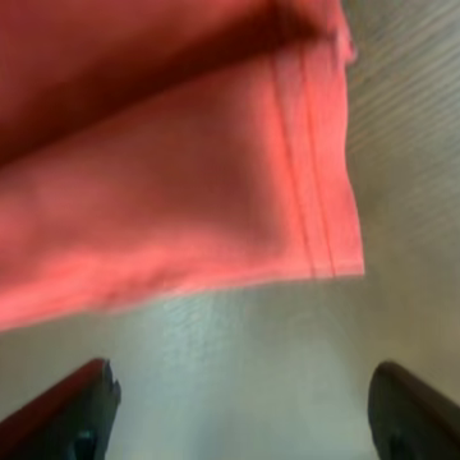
the cloth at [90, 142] above/below tool axis (wrist cam): up: 4.1 cm
TCP approach offset of the cloth: 6.0 cm
the cloth side relative to gripper (left/right): left
